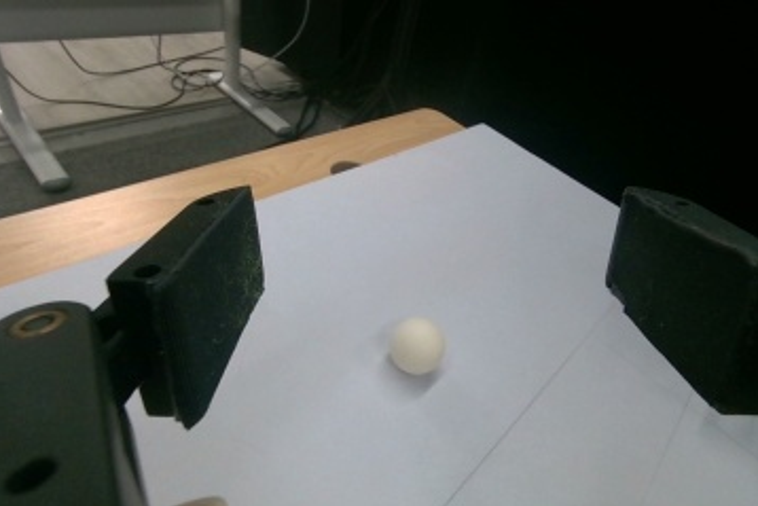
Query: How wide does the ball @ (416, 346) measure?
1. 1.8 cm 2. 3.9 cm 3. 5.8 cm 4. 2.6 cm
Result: 2
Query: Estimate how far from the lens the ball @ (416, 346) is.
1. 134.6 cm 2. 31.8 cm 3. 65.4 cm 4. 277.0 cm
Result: 2
